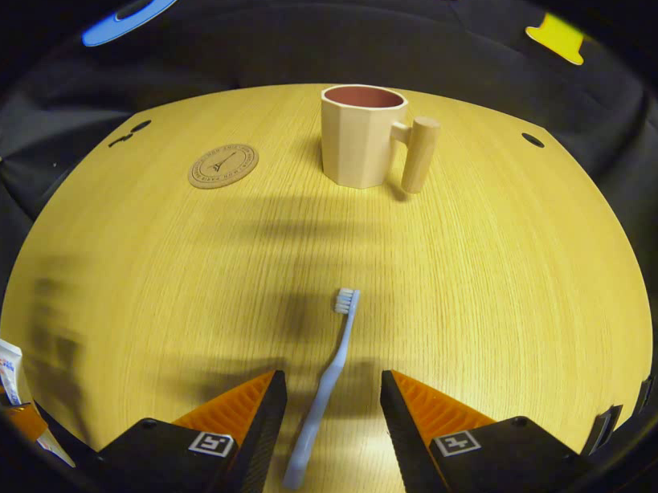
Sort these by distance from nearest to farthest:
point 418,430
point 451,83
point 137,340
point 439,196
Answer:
point 418,430 < point 137,340 < point 439,196 < point 451,83

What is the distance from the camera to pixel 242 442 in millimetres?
63

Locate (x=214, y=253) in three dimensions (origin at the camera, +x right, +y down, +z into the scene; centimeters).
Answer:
(-10.0, 0.6, 21.2)

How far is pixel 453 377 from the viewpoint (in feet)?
0.500

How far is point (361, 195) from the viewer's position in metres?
0.252

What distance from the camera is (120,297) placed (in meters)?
0.184

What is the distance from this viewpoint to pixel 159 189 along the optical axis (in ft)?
0.886

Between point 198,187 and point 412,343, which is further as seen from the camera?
point 198,187

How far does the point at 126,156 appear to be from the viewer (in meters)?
0.335

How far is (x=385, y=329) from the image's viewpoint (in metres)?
0.177

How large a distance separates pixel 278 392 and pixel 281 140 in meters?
0.311

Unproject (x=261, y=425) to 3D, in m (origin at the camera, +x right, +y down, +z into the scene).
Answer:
(-0.028, 0.082, 0.079)

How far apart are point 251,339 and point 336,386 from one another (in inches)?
2.85

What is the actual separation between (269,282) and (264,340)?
52 mm

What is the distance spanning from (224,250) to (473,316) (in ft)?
0.727

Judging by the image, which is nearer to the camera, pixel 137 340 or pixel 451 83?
pixel 137 340

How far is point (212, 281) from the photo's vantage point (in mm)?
197

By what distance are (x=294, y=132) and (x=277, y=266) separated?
0.221 meters

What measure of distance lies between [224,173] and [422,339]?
281mm

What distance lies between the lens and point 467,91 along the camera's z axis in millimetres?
410

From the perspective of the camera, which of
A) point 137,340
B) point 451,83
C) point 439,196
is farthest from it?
point 451,83

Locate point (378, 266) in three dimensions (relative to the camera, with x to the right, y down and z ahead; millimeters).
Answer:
(40, 19, 208)

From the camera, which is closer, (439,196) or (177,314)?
(177,314)
